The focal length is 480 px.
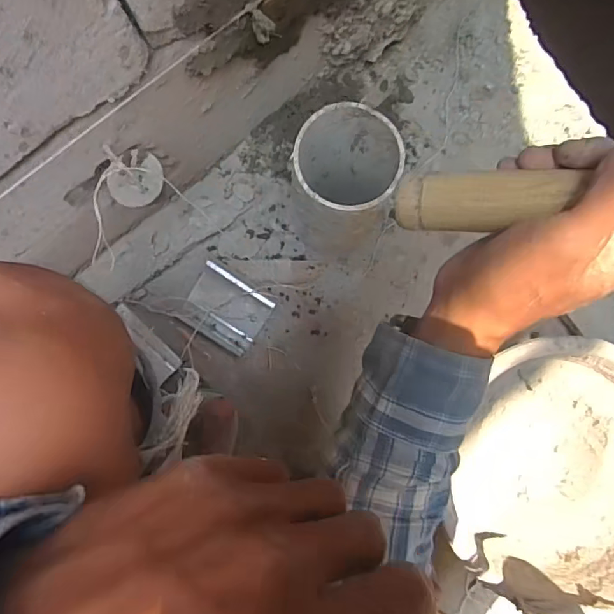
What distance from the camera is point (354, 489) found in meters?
0.279

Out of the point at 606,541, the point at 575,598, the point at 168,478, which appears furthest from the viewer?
the point at 606,541

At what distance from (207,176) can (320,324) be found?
21.0 centimetres

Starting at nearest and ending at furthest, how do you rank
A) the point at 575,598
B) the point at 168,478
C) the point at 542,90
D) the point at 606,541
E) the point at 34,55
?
the point at 168,478, the point at 34,55, the point at 575,598, the point at 606,541, the point at 542,90

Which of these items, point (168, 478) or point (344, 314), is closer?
point (168, 478)

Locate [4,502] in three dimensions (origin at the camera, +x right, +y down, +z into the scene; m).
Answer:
(-0.101, 0.065, 0.162)

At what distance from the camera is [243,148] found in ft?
1.661

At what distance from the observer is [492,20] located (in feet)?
1.777

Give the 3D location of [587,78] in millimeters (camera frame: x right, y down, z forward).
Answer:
(651, -530, 1109)

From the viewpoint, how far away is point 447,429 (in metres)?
0.262

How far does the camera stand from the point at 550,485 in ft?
1.561

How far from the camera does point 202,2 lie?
0.907 feet

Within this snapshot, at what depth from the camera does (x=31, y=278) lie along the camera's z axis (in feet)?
0.626

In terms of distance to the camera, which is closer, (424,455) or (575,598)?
(424,455)

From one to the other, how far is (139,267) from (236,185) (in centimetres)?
13.9

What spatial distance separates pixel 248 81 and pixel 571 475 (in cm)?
47.7

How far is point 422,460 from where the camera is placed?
0.268 m

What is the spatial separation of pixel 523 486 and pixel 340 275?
0.292 m

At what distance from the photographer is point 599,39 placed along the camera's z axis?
41.92 inches

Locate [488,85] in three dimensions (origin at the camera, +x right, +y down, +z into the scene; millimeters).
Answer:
(208, -254, 549)

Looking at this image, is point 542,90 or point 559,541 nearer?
point 559,541

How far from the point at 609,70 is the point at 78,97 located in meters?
1.169

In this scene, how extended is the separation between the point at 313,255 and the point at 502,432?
0.281 meters
